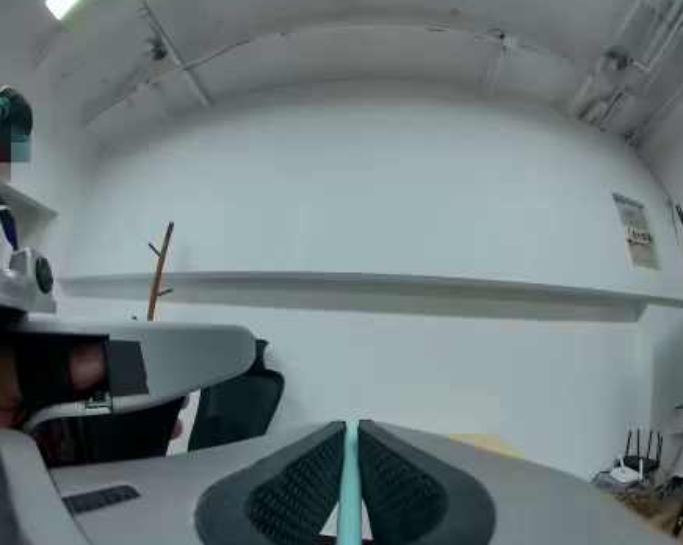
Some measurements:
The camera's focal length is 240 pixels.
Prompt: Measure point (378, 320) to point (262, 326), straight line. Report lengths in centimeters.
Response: around 64.4 cm

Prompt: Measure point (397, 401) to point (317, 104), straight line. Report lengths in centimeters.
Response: around 206.4 cm

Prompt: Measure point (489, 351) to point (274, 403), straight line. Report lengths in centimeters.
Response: around 111.5 cm

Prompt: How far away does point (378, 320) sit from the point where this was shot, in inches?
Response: around 47.4 in

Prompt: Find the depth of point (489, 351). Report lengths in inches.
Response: around 42.2 in

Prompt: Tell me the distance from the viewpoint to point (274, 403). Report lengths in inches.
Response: around 37.7 in

